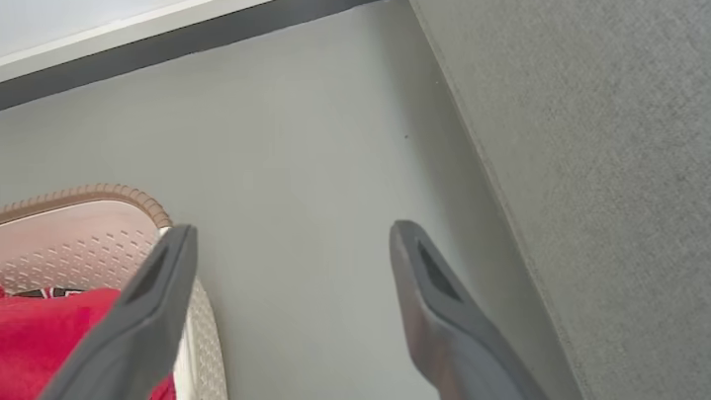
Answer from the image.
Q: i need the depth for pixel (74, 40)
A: 56.1 centimetres
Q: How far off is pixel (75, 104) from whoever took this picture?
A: 61.0 centimetres
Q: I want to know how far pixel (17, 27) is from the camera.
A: 53.6 centimetres
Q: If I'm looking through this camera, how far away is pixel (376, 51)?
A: 57.8 centimetres
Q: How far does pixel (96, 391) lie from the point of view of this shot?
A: 7.2 centimetres
